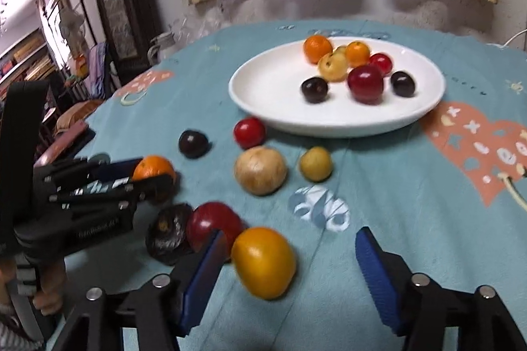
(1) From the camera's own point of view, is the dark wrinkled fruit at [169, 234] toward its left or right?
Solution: left
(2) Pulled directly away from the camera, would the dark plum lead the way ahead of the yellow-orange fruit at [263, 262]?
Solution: yes
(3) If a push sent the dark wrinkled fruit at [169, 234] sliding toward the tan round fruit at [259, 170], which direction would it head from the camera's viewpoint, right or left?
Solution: right
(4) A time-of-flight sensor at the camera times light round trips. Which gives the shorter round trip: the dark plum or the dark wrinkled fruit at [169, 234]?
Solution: the dark wrinkled fruit
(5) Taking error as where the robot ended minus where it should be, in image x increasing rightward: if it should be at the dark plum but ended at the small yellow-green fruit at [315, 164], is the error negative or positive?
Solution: positive
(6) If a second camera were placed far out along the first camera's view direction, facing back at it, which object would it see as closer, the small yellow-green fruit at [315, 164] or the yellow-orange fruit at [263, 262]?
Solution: the small yellow-green fruit
